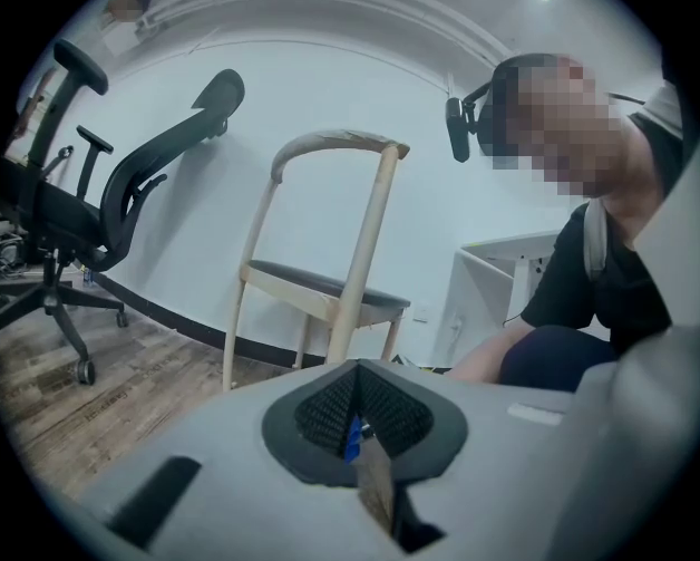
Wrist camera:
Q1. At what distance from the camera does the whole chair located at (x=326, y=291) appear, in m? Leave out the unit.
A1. 0.259

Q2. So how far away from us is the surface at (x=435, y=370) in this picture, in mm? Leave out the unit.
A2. 819

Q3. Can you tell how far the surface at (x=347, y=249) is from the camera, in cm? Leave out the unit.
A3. 72.5

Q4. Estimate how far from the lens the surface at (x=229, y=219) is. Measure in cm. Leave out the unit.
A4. 62.4

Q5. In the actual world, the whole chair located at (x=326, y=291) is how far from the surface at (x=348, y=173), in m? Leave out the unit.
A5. 0.698

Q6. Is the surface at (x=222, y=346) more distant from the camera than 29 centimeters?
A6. yes

